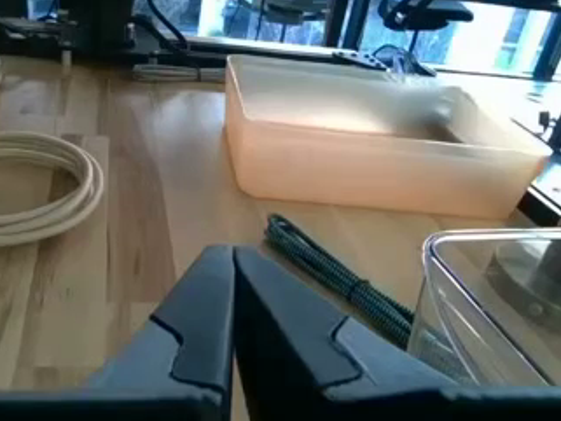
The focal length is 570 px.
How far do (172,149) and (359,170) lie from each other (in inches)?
6.74

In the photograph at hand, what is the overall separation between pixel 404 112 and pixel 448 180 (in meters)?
0.181

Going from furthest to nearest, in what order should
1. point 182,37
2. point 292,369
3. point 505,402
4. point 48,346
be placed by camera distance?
1. point 182,37
2. point 48,346
3. point 292,369
4. point 505,402

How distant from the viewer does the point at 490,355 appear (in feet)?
0.749

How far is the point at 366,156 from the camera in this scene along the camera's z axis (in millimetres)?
465

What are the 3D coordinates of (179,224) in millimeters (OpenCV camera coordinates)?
(-76, 10, 414)

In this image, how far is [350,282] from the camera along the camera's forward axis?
37.7 cm

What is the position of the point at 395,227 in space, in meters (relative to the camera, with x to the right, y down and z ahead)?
(0.090, 0.013, 0.478)

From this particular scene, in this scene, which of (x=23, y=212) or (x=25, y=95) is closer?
(x=23, y=212)

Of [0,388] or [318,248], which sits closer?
[0,388]

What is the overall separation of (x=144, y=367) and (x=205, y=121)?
0.545 metres

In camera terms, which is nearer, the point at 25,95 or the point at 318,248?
the point at 318,248

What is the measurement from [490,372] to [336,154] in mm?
262

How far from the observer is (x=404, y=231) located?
476 mm

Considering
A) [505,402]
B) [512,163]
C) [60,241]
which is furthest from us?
[512,163]

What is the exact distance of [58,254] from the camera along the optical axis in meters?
0.353

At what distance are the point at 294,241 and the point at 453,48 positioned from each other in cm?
396.2

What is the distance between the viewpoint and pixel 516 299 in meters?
0.413

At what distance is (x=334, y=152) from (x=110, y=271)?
0.670 feet

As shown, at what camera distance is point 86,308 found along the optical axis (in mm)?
319

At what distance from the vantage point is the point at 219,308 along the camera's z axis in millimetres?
78

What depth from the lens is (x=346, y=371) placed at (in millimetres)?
63

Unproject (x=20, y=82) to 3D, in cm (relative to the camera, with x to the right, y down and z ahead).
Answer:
(-29.0, -14.2, 58.3)
